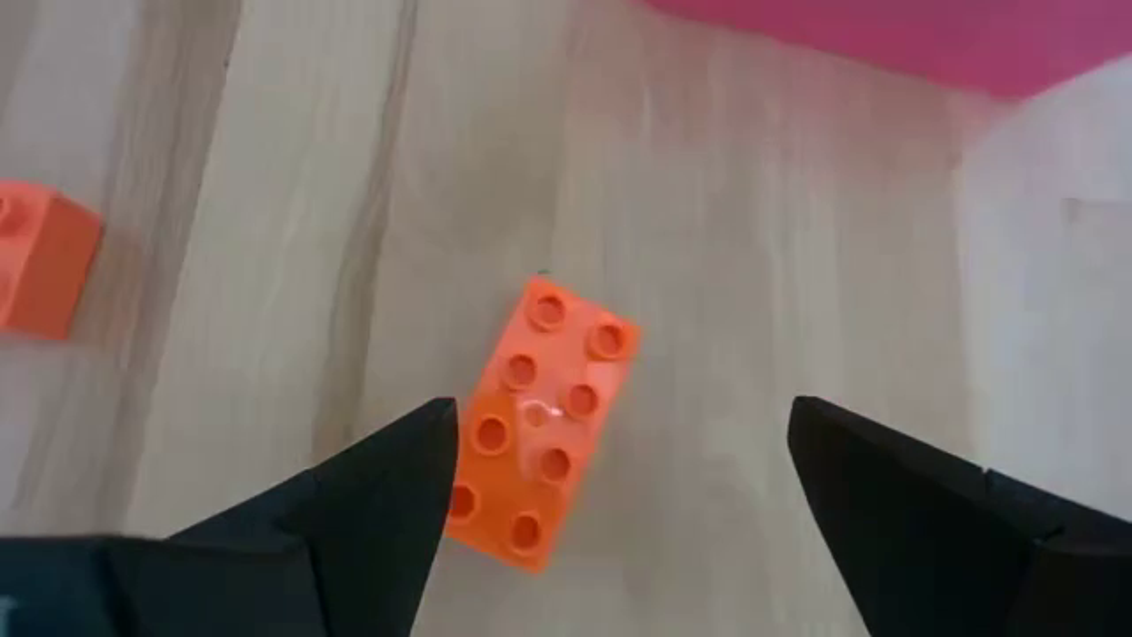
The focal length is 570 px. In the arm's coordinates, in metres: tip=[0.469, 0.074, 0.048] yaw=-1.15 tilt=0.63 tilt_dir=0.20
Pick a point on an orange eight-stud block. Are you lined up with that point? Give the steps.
Orange eight-stud block: at (540, 422)
Spot straight below the gripper: (598, 429)
Gap right in the image ≈ -0.013 m
Gap up in the image ≈ 0.002 m
Image right, in the arm's axes = (cos(yaw), sin(yaw)) = (cos(-1.15), sin(-1.15)) = (0.408, -0.913)
Image up, in the arm's axes = (-sin(yaw), cos(yaw)) = (0.913, 0.408)
Move = gap right × image right + gap up × image up = -0.013 × (0.408, -0.913) + 0.002 × (0.913, 0.408) = (-0.003, 0.013) m
New position = tip + move = (0.469, 0.074) + (-0.003, 0.013) = (0.466, 0.087) m
Distance to move = √((-0.003)² + 0.013²) = 0.013 m
Lined up (within 0.02 m)? 0.013 < 0.02, so yes
